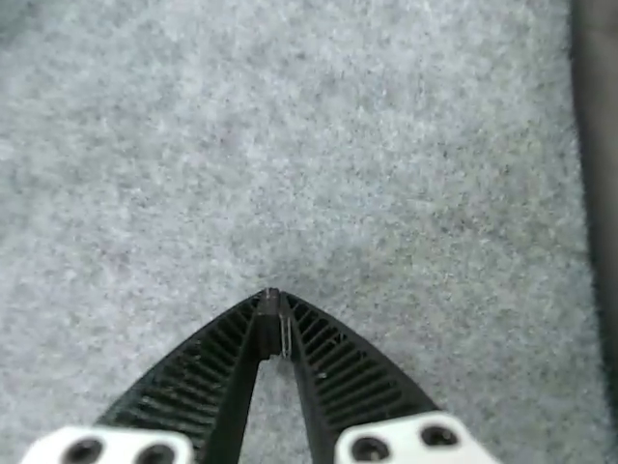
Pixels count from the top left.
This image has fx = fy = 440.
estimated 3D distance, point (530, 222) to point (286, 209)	69 millimetres.
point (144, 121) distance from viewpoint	122 millimetres.
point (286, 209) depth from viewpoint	123 millimetres.
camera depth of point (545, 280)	124 millimetres.
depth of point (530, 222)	124 millimetres.
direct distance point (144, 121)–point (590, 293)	134 millimetres.
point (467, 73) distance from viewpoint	122 millimetres.
